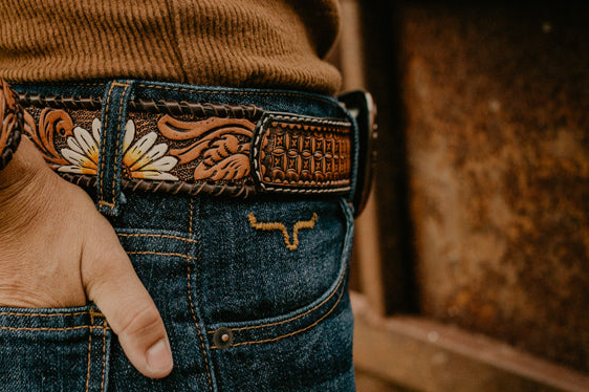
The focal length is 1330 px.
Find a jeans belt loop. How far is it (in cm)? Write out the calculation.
Position in the image: (112, 146)
Endpoints: (106, 215), (117, 81)
Apparent size = sqrt((117 - 106)^2 + (215 - 81)^2) = 134 px
True size: about 5.7 cm
Distance from the camera = focal length * true size / apparent size = 1330 * 5.7 / 134 = 56.6 cm
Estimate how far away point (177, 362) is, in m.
0.551
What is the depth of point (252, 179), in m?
0.568
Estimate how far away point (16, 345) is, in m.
0.553
